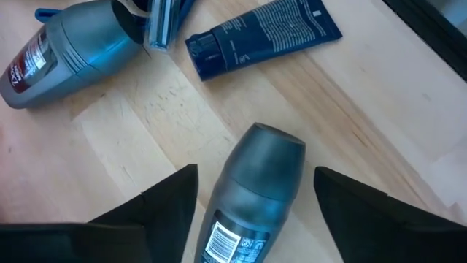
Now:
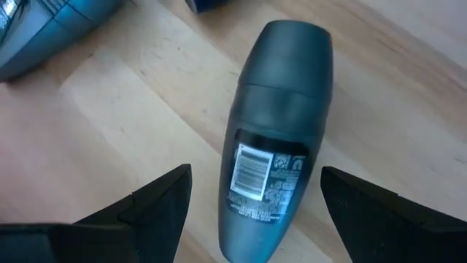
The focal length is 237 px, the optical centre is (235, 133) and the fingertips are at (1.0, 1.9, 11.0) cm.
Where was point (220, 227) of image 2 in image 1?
out of view
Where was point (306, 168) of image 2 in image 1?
[266, 247]
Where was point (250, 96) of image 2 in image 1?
[230, 188]
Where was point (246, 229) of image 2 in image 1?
out of view
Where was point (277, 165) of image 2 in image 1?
[243, 245]
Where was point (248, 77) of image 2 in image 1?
[230, 170]
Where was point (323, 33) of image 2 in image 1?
[298, 147]
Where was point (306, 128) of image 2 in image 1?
[269, 222]
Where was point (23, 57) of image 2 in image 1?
[46, 97]
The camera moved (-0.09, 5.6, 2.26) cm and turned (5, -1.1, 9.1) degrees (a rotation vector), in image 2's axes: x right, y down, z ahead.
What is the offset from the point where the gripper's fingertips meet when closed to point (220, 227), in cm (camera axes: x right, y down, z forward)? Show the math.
Match in image 1: out of view, so can't triangulate
Depth: about 11.8 cm
Right of the camera = (x - centre x) * depth / focal length = (220 - 235) * 11.8 / 237 = -0.7 cm
Down from the camera = (y - centre y) * depth / focal length = (227 - 133) * 11.8 / 237 = 4.7 cm
Offset = (right, down, depth) - fingertips = (-0.7, 4.7, 11.8) - (1.0, 1.9, 11.0) = (-1.7, 2.8, 0.8) cm
Between the fingers? no
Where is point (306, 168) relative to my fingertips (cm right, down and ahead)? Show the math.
Match in image 1: (266, 247)
Lens distortion: small
Without the rotation = (266, 247) rotated by (-5, 1.1, -9.1) degrees = (292, 267)
Disparity in y = 267 - 168 = 99 px
Pixels from centre = 267 - 133 = 134 px
Depth = (focal length * move down - pixels from centre * move ahead) / disparity = (237 * 5.6 - 134 * 2.26) / 99 = (1327.2 - 302.84) / 99 = 1024.36 / 99 = 10.3 cm
Right of the camera = (x - centre x) * depth / focal length = (306 - 235) * 10.3 / 237 = 3.1 cm
Down from the camera = (y - centre y) * depth / focal length = (168 - 133) * 10.3 / 237 = 1.5 cm
Offset = (right, down, depth) - fingertips = (3.1, 1.5, 10.3) - (1.0, 1.9, 11.0) = (2.1, -0.4, -0.7) cm
Between the fingers? maybe
